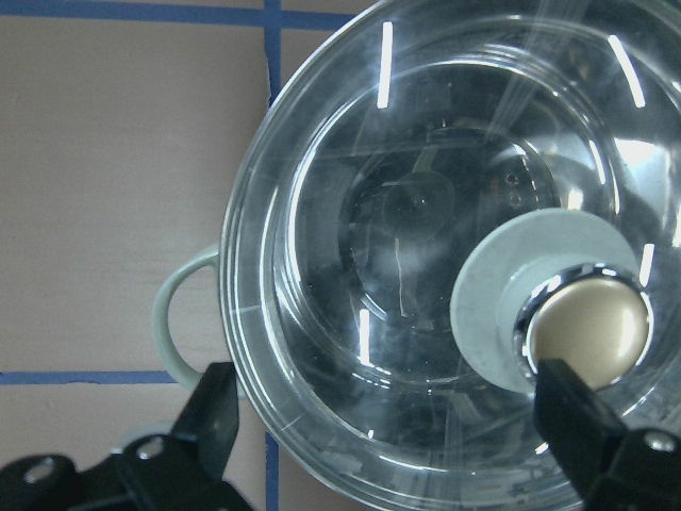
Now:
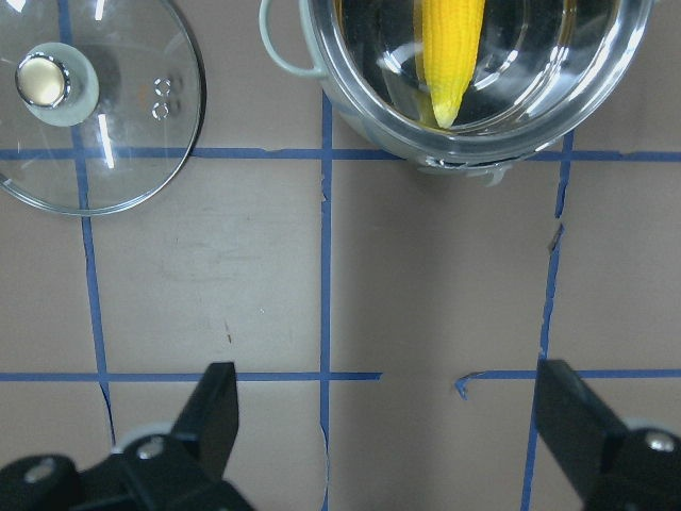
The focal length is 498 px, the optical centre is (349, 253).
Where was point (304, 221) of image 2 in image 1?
[245, 455]
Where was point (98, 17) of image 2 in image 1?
out of view
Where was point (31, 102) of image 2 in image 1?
out of view
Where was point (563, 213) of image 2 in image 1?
hidden
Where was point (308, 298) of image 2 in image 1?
out of view
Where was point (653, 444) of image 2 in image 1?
on the gripper
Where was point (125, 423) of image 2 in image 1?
out of view
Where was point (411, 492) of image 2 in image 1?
out of view
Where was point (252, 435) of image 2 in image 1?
out of view
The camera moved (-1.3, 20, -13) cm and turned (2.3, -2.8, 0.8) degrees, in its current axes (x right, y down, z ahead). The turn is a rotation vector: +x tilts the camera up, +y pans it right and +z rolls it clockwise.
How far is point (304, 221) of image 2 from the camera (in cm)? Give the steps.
Match in image 1: (245, 455)
Lens distortion: small
Without the rotation = (245, 455) rotated by (-2.3, 2.8, -0.8) degrees = (272, 478)
Shift in y = 478 − 221 = 257 px
Pixels from centre = 478 − 253 = 225 px
Depth = (focal length × move down − pixels from centre × move ahead) / shift = (498 × 20 − 225 × (-13)) / 257 = (9960 − (-2925)) / 257 = 12885 / 257 = 50.1 cm
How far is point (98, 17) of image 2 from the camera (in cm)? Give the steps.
Match in image 1: out of view, so can't triangulate
Depth by eye ≈ 45.3 cm
